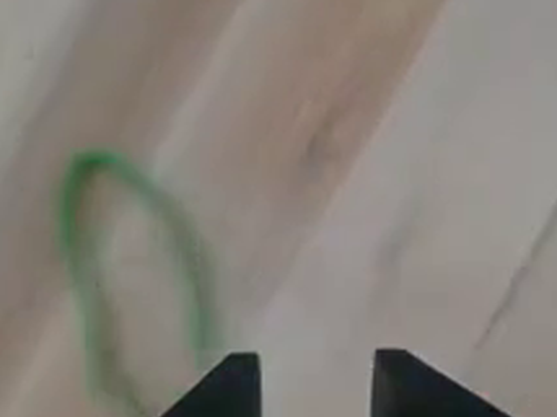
Of the two, pixel <97, 304> and pixel <211, 392>, the farther is pixel <97, 304>.
The camera sees pixel <278, 143> at a depth of 20 cm.
distance from pixel <312, 138> to pixel <97, 304> is roughly 7 cm
The distance from the camera to pixel <314, 154> comes out to 20 cm.
A straight line from pixel <260, 221> to pixel <211, 392> would be 11 cm long.
The camera is separated from pixel <260, 221> by 20 cm.
Pixel <312, 138> is at a depth of 20 cm.
In this image, the depth of pixel <465, 22> is roughly 20 cm.
